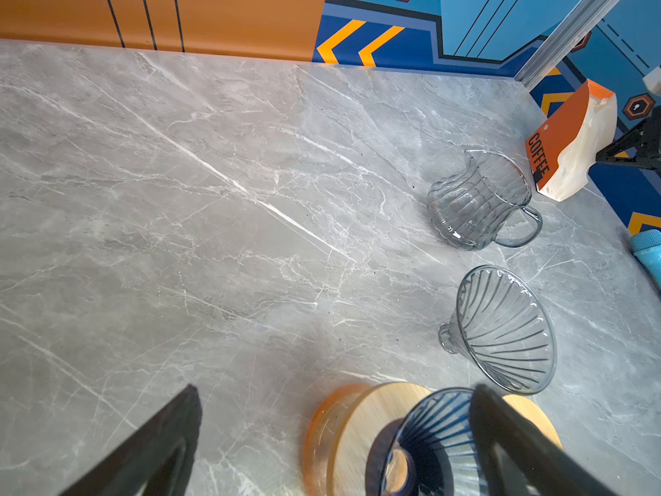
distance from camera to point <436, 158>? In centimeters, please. Looks like 45.4cm.
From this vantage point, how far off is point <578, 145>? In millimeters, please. It's about 448mm away.
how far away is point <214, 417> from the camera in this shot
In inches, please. It's roughly 9.3in from the lens.
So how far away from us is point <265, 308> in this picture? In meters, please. 0.282m.
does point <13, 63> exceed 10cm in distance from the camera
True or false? True
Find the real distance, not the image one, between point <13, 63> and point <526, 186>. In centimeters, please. Somewhere around 59.9cm.
